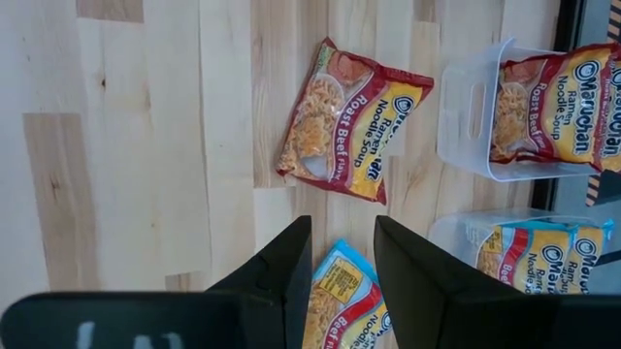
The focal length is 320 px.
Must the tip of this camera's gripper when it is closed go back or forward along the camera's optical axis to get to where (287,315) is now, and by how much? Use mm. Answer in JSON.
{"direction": "back", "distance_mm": 50}

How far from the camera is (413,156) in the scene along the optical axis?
372 mm

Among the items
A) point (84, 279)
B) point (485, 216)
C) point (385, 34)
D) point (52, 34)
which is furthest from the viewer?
point (485, 216)

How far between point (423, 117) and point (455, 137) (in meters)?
0.042

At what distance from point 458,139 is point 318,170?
0.548 feet

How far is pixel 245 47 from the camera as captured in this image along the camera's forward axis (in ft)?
0.937

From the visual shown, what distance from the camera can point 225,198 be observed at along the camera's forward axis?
30.2 cm

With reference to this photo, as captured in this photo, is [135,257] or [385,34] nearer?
[135,257]

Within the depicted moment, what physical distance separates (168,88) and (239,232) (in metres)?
0.148

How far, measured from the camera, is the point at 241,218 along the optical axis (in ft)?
1.021

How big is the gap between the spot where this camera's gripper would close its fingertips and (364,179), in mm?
197

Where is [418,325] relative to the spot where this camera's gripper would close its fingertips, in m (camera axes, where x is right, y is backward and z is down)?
(0.013, 0.039, 0.015)

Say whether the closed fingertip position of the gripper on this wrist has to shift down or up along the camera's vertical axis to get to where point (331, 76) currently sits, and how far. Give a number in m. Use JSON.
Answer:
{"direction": "up", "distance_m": 0.114}

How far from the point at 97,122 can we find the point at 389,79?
0.255 m

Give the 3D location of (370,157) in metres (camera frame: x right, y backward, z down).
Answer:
(0.053, -0.296, -0.019)

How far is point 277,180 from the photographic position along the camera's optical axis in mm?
318

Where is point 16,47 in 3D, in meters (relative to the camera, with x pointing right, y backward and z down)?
(-0.219, -0.229, -0.096)

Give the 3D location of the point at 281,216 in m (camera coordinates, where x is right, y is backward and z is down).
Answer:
(-0.034, -0.326, 0.041)

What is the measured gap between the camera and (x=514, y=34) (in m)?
0.394

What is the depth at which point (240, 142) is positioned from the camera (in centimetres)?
29.8

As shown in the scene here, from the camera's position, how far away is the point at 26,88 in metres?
0.235

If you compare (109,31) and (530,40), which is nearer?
(109,31)

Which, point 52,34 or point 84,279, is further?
point 84,279

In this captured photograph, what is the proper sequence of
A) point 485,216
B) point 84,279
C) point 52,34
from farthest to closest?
point 485,216 > point 84,279 > point 52,34

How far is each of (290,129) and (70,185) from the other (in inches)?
7.53

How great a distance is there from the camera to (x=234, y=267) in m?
0.317

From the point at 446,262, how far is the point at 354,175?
0.231m
